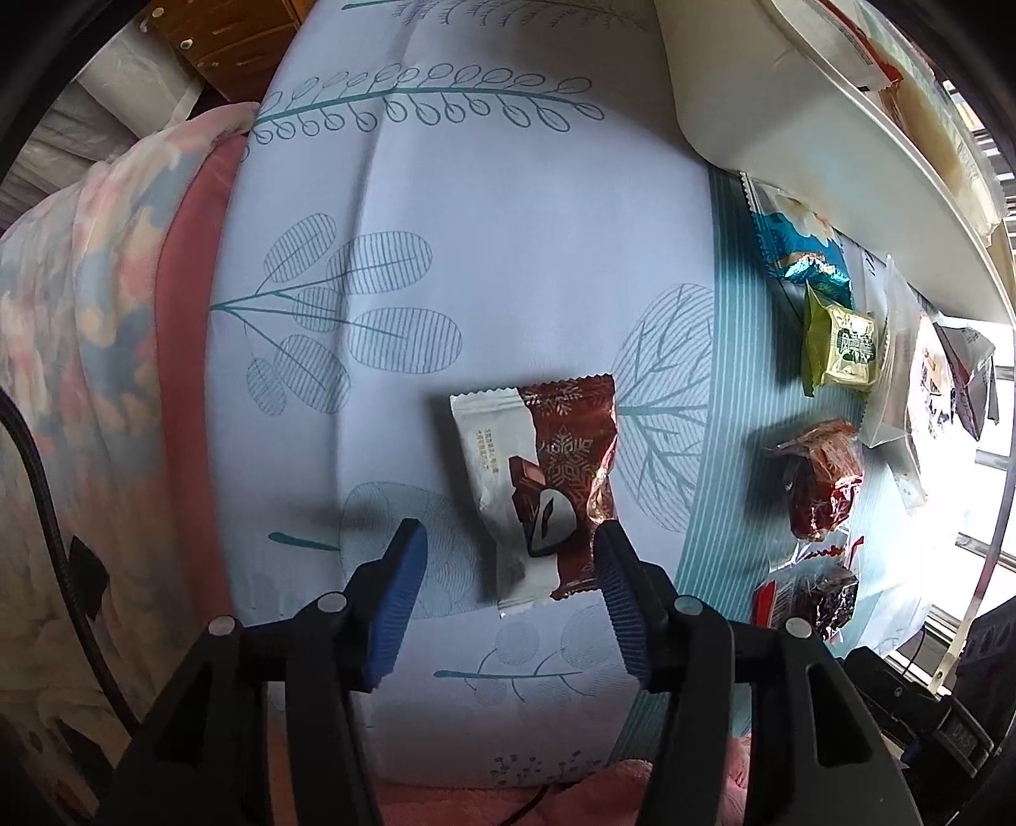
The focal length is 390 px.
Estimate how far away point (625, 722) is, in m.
0.16
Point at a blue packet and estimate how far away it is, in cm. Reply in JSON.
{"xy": [799, 248], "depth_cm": 10.8}
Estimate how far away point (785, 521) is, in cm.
15.1
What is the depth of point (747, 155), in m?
0.10
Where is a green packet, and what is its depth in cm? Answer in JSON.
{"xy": [830, 325], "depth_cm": 11.9}
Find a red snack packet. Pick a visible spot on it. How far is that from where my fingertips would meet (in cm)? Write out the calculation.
Where the fingertips would meet: pixel (504, 533), depth ~ 13.1 cm
Red snack packet: pixel (538, 445), depth ~ 12.5 cm
Forward = object depth - fingertip depth = 12.5 - 13.1 = -0.6 cm
Right of the fingertips ~ 1.1 cm
Down from the fingertips ~ -3.0 cm
Straight-line distance = sqrt(forward**2 + right**2 + down**2) = sqrt((-0.6)**2 + 1.1**2 + (-3.0)**2) = 3.3 cm
